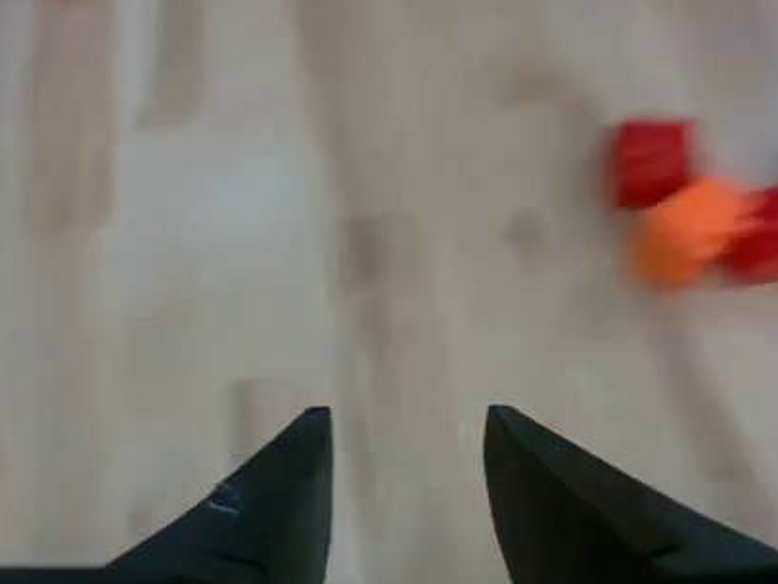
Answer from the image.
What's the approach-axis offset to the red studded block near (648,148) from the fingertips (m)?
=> 0.164 m
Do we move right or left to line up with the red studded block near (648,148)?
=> Right
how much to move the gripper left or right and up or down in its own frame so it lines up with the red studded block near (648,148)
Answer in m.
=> 0.104 m right; 0.038 m up
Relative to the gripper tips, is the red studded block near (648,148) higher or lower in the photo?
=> Higher
